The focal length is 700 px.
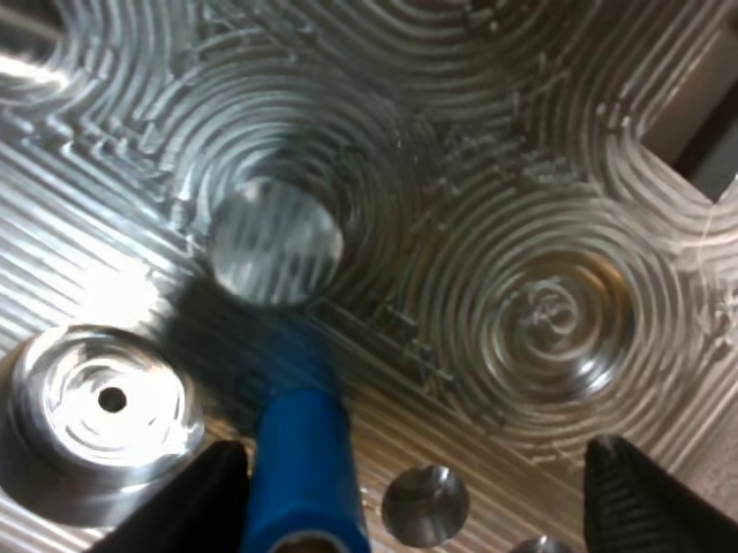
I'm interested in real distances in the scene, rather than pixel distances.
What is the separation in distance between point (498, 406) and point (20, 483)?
0.096 m

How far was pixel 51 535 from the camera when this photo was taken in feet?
0.459

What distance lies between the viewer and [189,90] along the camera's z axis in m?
0.124

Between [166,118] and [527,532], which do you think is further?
[527,532]

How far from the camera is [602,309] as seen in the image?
0.475 feet

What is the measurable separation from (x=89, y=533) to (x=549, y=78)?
4.96 inches

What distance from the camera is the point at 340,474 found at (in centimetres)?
11.0

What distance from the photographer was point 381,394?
142mm

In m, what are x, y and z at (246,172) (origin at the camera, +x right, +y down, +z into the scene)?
(-0.024, -0.021, 0.128)

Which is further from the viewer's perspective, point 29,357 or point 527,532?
point 527,532

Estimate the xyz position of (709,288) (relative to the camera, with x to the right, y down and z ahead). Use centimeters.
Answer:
(6.9, 0.0, 14.7)

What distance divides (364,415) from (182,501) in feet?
0.198

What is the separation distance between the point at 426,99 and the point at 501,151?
1.8cm

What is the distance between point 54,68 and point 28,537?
90mm

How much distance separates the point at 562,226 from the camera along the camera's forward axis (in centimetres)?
13.9

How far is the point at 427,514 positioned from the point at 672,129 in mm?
93

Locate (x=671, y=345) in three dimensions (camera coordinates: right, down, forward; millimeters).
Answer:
(62, 12, 149)

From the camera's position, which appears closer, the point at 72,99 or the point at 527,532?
the point at 72,99

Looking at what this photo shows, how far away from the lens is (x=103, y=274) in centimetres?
13.0

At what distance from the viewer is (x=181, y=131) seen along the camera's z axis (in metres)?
0.126

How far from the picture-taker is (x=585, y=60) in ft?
0.435
